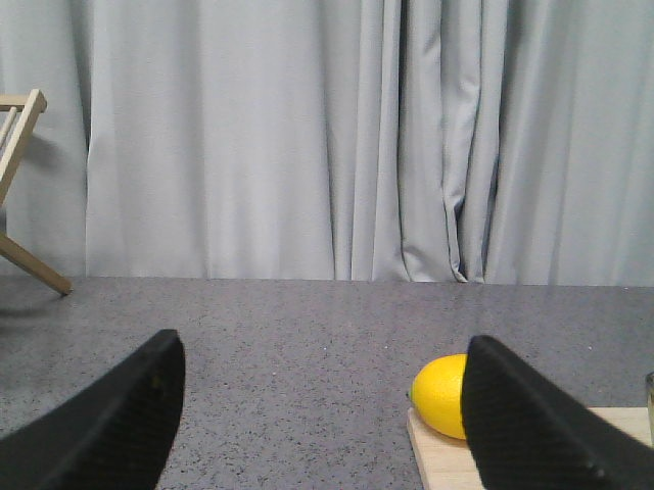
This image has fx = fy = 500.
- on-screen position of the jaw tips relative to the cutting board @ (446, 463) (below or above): Above.
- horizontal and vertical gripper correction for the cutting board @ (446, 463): 10 cm to the right; 24 cm down.
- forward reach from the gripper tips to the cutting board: 21 cm.
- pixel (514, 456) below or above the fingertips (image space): Below.
